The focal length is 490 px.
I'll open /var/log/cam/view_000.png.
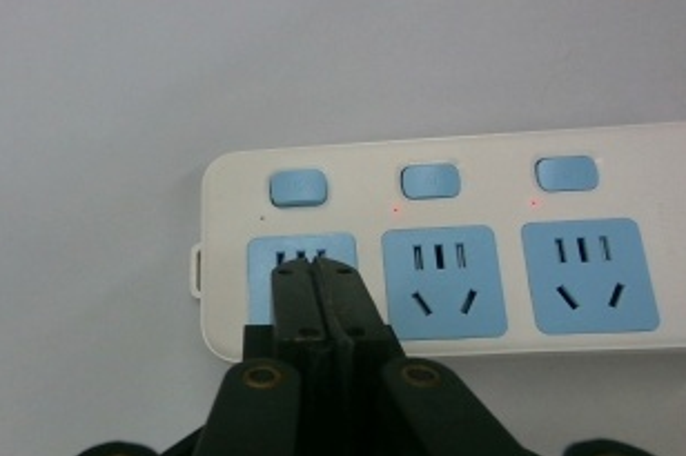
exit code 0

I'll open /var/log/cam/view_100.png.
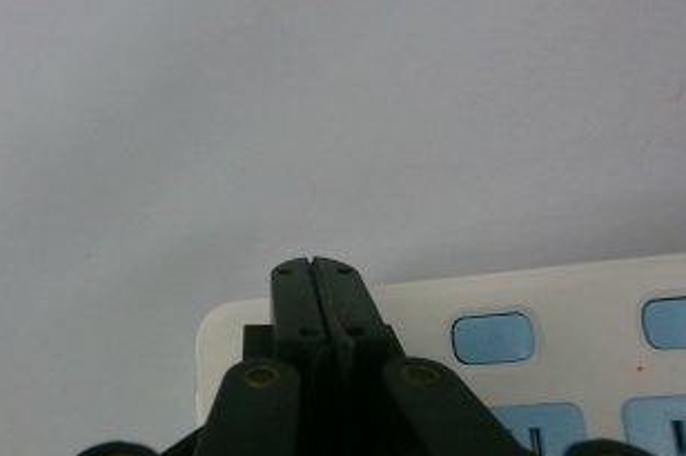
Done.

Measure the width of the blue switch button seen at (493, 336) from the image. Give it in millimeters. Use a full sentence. The width of the blue switch button seen at (493, 336) is 12 millimetres.
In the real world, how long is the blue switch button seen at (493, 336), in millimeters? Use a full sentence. The true length of the blue switch button seen at (493, 336), not its pixel size, is 18 millimetres.
